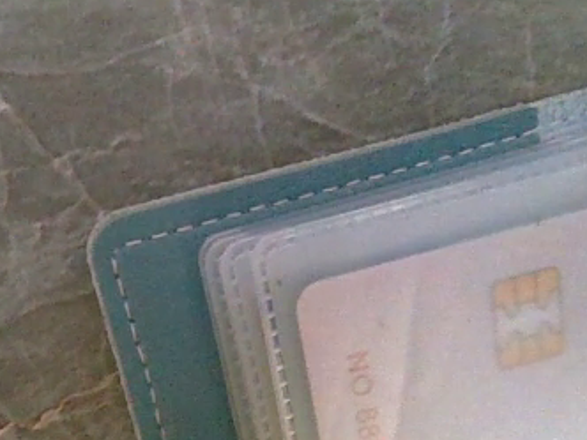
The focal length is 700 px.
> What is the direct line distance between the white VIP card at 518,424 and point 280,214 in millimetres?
approximately 39 millimetres
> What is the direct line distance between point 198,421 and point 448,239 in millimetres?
approximately 37 millimetres
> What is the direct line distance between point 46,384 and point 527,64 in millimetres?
approximately 74 millimetres
